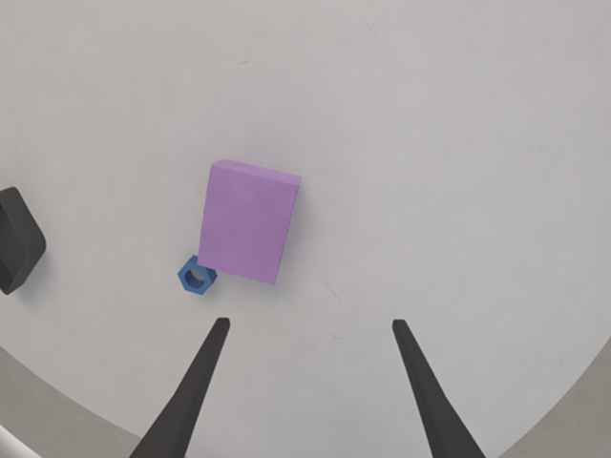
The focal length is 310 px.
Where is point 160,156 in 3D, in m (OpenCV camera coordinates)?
(-0.106, -0.053, 0.203)

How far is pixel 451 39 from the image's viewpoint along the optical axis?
16.7 centimetres

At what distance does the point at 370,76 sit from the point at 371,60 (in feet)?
0.038

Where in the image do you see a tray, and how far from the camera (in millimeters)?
(12, 242), 232 millimeters

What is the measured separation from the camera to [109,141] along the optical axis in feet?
0.653

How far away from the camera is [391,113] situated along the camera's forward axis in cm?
18.8

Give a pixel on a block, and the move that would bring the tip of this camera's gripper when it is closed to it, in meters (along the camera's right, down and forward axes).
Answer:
(246,219), offset (-0.039, -0.052, 0.043)

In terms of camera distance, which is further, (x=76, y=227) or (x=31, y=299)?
(x=31, y=299)

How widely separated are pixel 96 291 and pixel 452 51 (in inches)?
14.40

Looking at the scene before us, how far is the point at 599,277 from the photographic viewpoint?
0.731 feet

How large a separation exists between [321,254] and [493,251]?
142mm

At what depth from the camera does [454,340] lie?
24.7 cm

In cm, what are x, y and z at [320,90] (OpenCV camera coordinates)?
(1.0, -9.1, 18.5)

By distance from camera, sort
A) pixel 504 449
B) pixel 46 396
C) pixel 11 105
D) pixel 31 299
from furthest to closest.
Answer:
pixel 46 396 > pixel 504 449 > pixel 31 299 > pixel 11 105

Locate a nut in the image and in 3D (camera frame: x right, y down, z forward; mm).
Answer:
(192, 281), at (-89, 41, 228)

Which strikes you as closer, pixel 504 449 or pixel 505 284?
pixel 505 284

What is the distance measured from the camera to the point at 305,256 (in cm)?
22.4

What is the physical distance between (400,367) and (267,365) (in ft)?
0.410

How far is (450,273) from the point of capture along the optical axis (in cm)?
22.5

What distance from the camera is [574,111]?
0.174 metres
